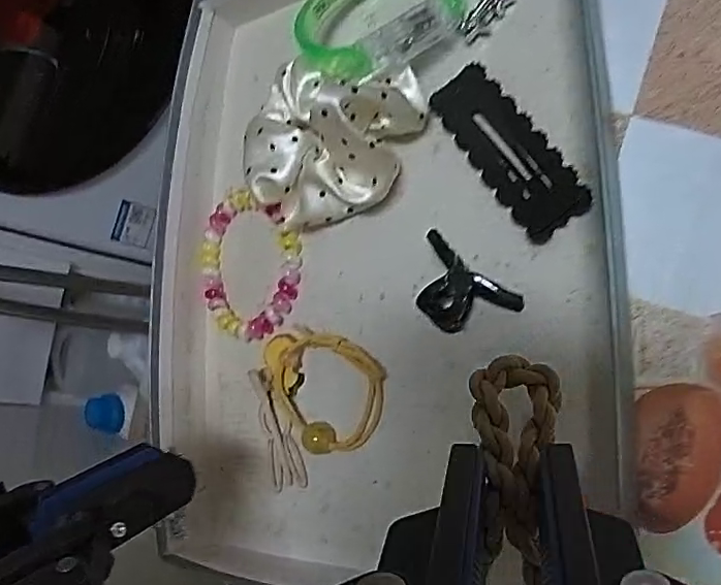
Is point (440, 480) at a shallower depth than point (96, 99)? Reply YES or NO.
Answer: YES.
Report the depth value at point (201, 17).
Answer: It's 32.3 cm away.
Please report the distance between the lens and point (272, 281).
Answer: Depth: 29.1 cm.
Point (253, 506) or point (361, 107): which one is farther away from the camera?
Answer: Point (253, 506) is further.
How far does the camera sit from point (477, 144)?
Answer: I'd say 24.0 cm.
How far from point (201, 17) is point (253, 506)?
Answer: Looks like 25.4 cm.
